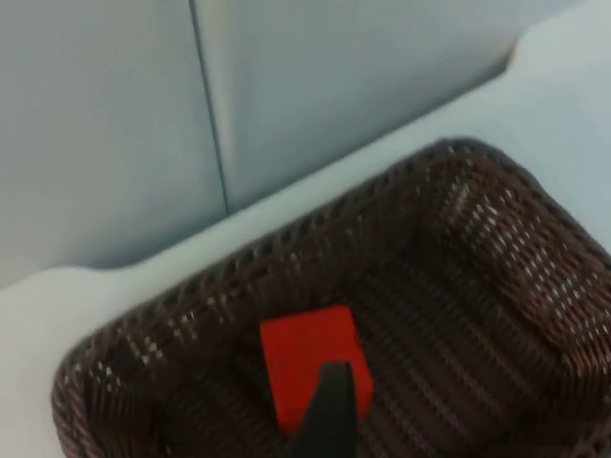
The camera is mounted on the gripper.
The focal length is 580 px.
Point (469,80) and point (89,348) differ in depth, and the closer of them is point (89,348).
When point (491,43) and point (410,257) are compared by distance to the camera, the closer is point (410,257).
As far as I can tell, point (548,312) is 35.6 cm from the camera.
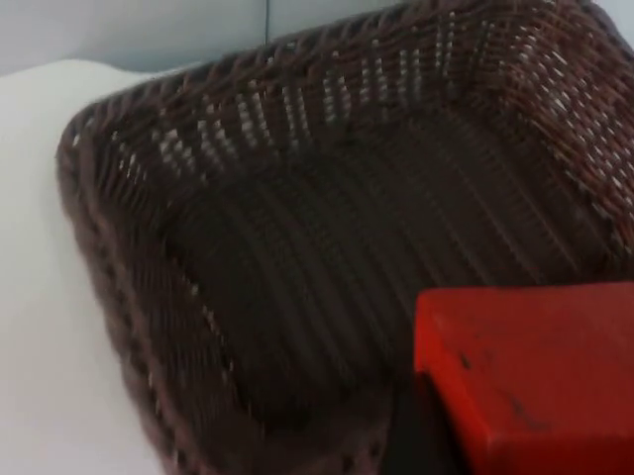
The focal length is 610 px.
Point (483,110) and point (344,315) differ in depth, and the closer of them is point (344,315).
As far as I can tell, point (15,205) is 32.8 cm from the camera.
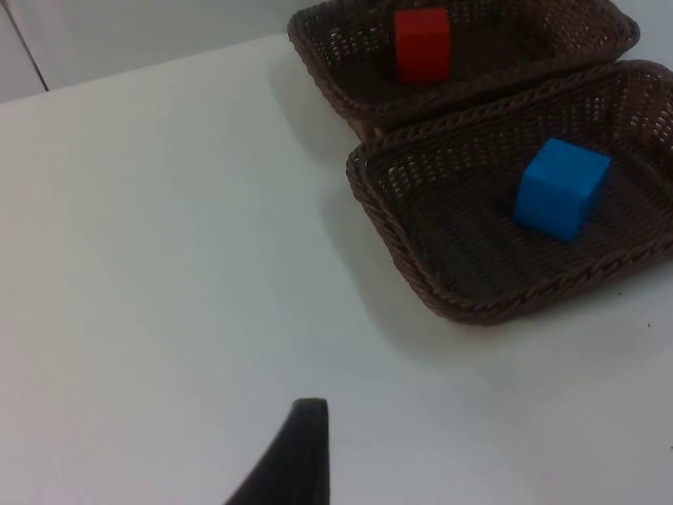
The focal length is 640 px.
Point (600,327) and point (637,58) differ in depth, and the closer of them is point (600,327).
As far as I can tell, point (513,135) is 54.6 cm from the camera.
